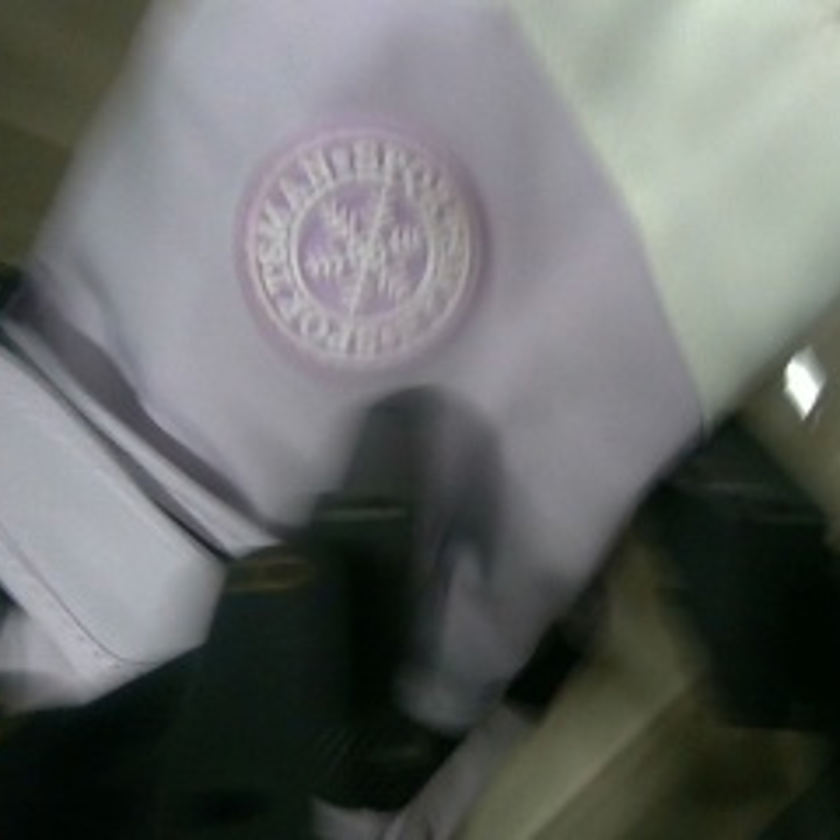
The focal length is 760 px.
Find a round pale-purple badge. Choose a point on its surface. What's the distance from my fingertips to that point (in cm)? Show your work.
Where the fingertips would meet: pixel (528, 463), depth ≈ 11.2 cm
Round pale-purple badge: pixel (358, 250), depth ≈ 8.4 cm
Forward = object depth - fingertip depth = 8.4 - 11.2 = -2.8 cm
Right of the fingertips ≈ -2.1 cm
Down from the fingertips ≈ -2.5 cm
Distance = √(forward² + right² + down²) = √((-2.8)² + (-2.1)² + (-2.5)²) = 4.3 cm
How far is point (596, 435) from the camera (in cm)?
8.3
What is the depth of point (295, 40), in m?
0.082
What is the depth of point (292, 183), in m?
0.084
